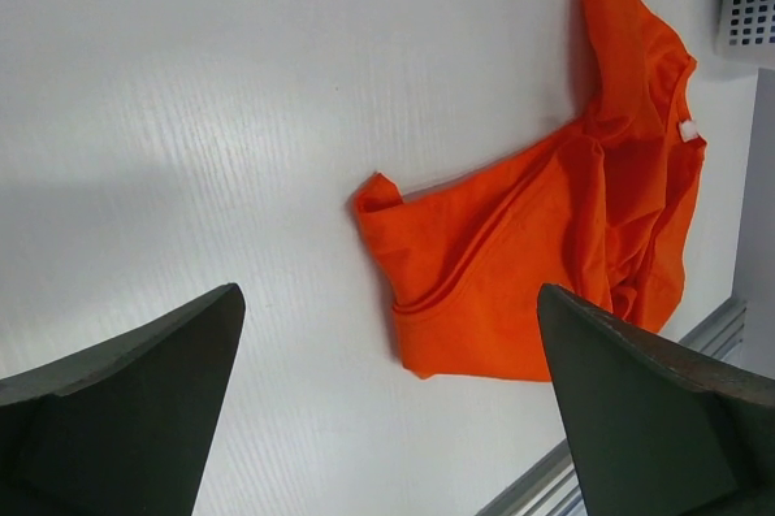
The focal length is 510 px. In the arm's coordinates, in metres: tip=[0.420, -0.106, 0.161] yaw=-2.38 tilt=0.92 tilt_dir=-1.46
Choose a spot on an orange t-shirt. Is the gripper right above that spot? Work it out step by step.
Orange t-shirt: at (588, 212)
Spot straight below the gripper: (214, 226)
Offset right in the picture: about 0.298 m
Offset up in the picture: about -0.019 m (measured in the arm's xy plane; from this camera angle, the point appears above the landing spot)
Picture right, in the arm's axes = (cos(yaw), sin(yaw)) = (cos(-2.38), sin(-2.38)) = (-0.724, -0.690)
Picture up, in the arm's axes = (-sin(yaw), cos(yaw)) = (0.690, -0.724)
Move = offset right * picture right + offset up * picture up = 0.298 * (-0.724, -0.690) + (-0.019) * (0.690, -0.724) = (-0.229, -0.192) m
Goal = tip + move = (0.420, -0.106) + (-0.229, -0.192) = (0.191, -0.298) m
Distance to move = sqrt((-0.229)^2 + (-0.192)^2) = 0.299 m
Lined up (within 0.02 m)? 0.299 >= 0.02, so no
